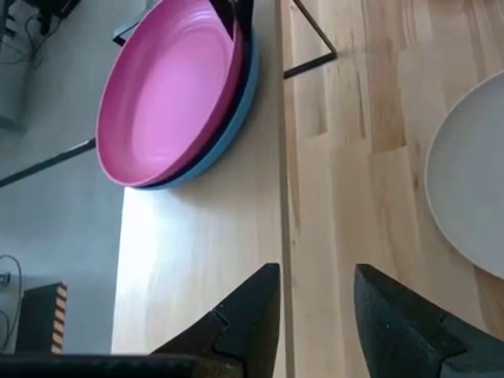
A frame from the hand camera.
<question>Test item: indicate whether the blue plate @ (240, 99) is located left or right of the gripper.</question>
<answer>For alignment with the blue plate @ (240, 99), the direction of travel is left.</answer>
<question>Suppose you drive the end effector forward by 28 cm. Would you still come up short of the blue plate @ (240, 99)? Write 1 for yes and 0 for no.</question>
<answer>0</answer>
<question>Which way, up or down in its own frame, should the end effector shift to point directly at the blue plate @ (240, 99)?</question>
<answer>In the gripper frame, pointing straight at the blue plate @ (240, 99) requires the gripper to move up.</answer>
